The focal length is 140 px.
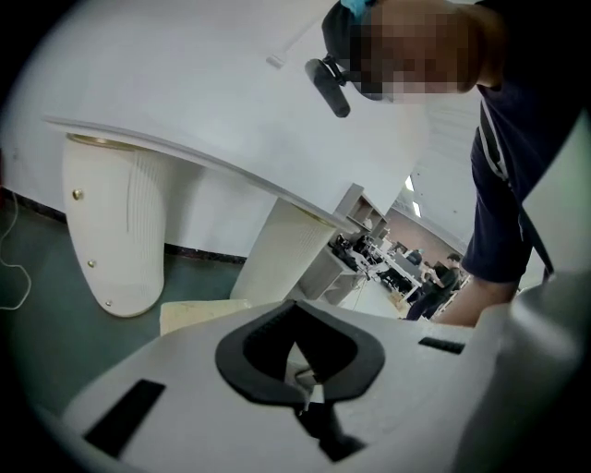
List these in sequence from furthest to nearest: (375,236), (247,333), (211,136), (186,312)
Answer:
(375,236) > (211,136) > (186,312) > (247,333)

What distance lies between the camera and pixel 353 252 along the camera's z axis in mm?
1193

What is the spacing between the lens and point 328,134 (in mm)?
799

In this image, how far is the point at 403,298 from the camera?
2.79 meters

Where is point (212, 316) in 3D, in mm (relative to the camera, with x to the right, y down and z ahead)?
(-204, 204, 287)

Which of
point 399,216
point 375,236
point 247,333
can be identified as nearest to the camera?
point 247,333

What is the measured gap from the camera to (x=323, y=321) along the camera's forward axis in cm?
7.6

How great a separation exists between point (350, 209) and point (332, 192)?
0.20 metres

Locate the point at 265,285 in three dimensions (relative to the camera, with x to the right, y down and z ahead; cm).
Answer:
(-13.5, 23.4, 59.9)

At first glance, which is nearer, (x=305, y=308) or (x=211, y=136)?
(x=305, y=308)

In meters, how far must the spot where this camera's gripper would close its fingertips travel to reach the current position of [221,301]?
0.34

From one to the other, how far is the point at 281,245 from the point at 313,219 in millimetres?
159

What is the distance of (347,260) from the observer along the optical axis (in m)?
1.12

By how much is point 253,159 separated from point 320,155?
17.90 inches

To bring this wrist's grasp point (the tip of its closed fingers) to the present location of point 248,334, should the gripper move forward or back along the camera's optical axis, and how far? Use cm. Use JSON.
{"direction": "back", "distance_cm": 4.8}

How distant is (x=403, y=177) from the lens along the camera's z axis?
1.46 metres

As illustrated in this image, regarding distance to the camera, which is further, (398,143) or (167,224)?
(398,143)

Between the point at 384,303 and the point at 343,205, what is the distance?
2.64 meters

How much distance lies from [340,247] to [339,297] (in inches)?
24.38

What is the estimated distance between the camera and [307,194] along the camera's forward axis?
101.1 centimetres

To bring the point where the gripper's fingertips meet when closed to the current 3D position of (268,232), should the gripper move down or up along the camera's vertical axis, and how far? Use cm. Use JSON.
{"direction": "up", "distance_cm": 6.1}

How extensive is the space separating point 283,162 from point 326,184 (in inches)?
15.56

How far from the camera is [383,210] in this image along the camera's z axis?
1.67 meters

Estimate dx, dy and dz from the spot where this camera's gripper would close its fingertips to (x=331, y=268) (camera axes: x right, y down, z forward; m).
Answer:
(0.283, 0.227, 0.992)

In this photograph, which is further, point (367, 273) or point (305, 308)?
point (367, 273)

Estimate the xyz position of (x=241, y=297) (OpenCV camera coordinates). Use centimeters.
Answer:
(-27.9, 32.6, 66.0)

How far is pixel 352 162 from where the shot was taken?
1.01 meters
